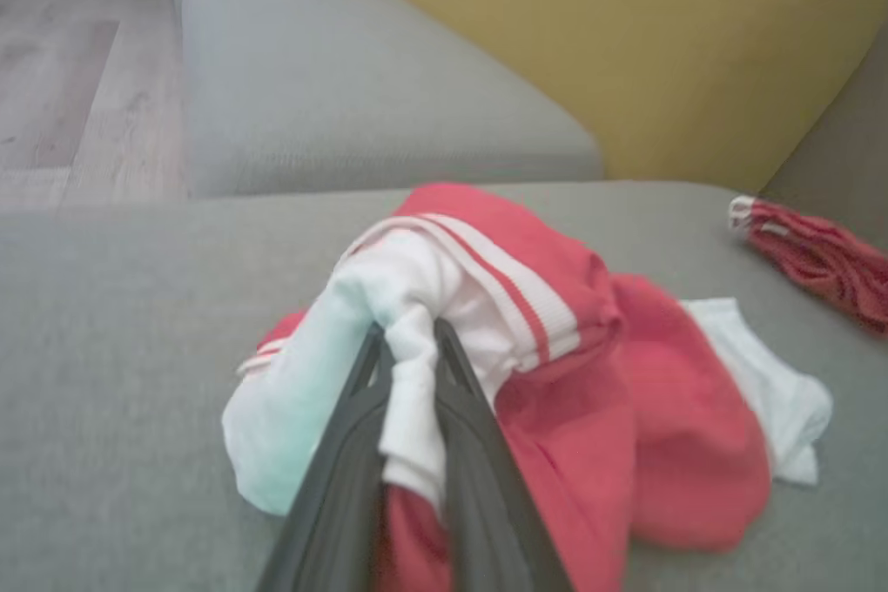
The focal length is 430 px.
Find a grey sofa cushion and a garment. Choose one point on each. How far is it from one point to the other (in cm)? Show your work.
Grey sofa cushion: pixel (346, 98), depth ~ 50.5 cm
Garment: pixel (864, 297), depth ~ 29.5 cm
Gap in the image plane ~ 47.3 cm
Depth gap = 50.5 - 29.5 = 21.0 cm
Total distance = sqrt(gap in the image plane**2 + depth gap**2) = sqrt(47.3**2 + 21.0**2) = 51.8 cm
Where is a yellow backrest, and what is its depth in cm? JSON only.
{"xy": [698, 57], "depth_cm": 54.0}
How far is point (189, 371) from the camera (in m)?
0.18
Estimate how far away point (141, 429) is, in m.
0.16
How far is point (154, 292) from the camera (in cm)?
21.2
